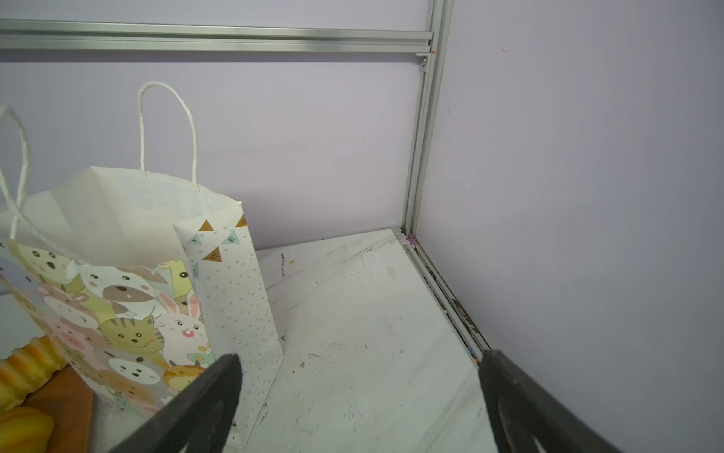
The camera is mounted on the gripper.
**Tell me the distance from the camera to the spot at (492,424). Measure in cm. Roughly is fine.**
Roughly 9cm

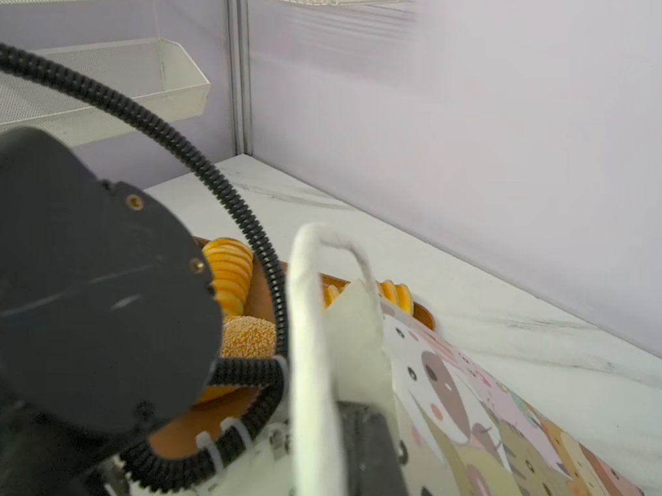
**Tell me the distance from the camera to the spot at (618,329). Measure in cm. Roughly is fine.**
Roughly 55cm

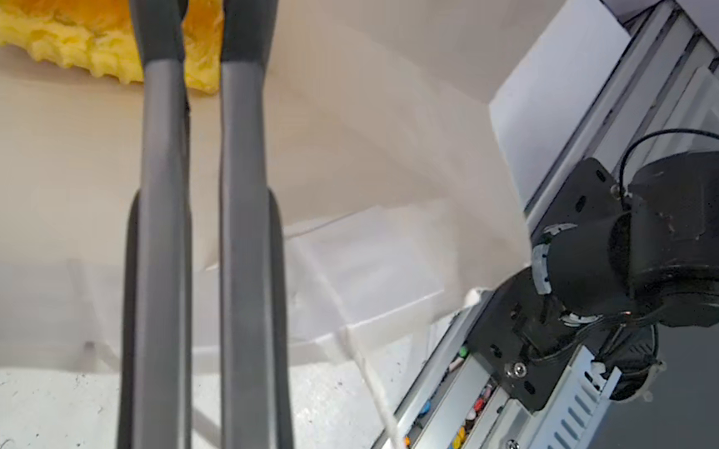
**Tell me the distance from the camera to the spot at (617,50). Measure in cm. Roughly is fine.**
Roughly 59cm

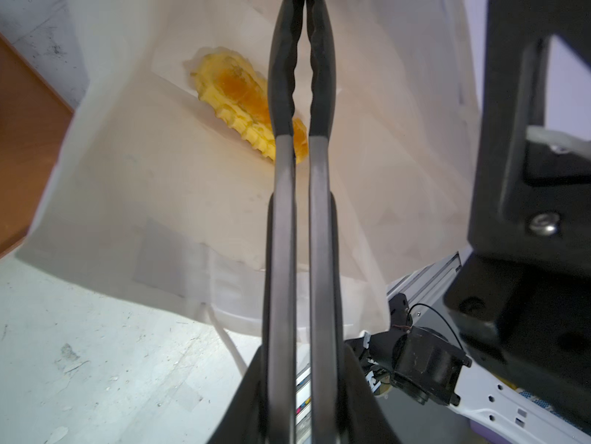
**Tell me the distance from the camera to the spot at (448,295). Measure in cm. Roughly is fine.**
Roughly 9cm

